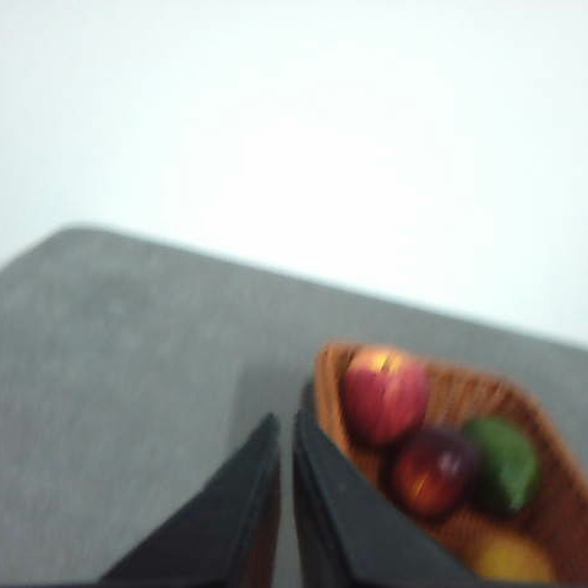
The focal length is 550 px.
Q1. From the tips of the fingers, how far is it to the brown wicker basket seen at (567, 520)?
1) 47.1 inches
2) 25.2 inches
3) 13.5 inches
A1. 3) 13.5 inches

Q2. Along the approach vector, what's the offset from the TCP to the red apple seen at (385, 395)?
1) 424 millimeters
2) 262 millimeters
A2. 2) 262 millimeters

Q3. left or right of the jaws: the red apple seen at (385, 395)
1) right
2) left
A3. 1) right

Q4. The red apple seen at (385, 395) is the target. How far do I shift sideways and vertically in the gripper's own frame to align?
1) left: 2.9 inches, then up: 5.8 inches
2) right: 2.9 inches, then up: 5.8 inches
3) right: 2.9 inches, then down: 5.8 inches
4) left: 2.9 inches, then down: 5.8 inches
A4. 3) right: 2.9 inches, then down: 5.8 inches

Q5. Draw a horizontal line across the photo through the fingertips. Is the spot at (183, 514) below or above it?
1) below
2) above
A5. 1) below

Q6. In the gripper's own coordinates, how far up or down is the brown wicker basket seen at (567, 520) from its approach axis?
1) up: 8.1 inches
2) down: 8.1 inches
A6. 2) down: 8.1 inches

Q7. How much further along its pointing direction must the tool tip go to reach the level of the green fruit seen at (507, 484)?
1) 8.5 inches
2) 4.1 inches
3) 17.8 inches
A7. 1) 8.5 inches

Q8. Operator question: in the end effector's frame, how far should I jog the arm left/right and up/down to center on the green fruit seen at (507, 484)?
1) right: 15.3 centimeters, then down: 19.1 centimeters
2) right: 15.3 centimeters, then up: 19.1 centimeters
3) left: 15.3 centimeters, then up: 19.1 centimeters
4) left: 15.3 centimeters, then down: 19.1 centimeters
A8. 1) right: 15.3 centimeters, then down: 19.1 centimeters

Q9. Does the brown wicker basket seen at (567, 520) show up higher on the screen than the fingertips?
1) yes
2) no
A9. 2) no

